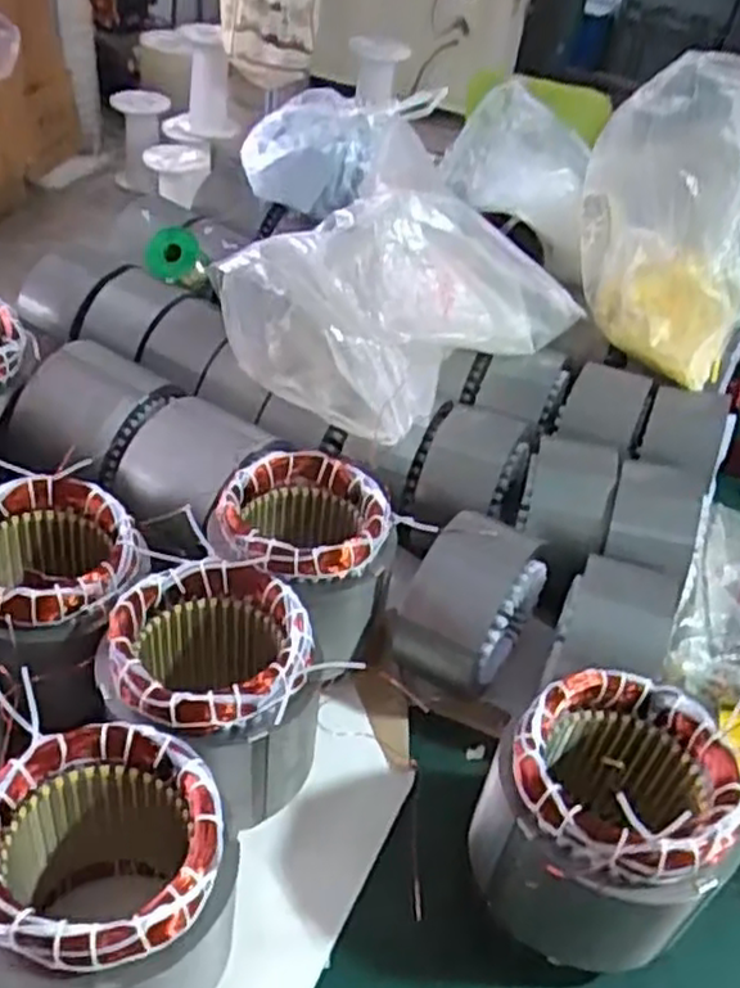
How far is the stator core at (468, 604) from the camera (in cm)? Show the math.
Opposite edges: (511, 526), (426, 678)
Actual span ≈ 14.9 cm
Span in the image = √((511 - 426)² + (678 - 526)²) = 174 px
Focal length ≈ 860 px
Distance from the camera = focal length · actual span / span in the image = 860 · 14.9 / 174 = 73.6 cm
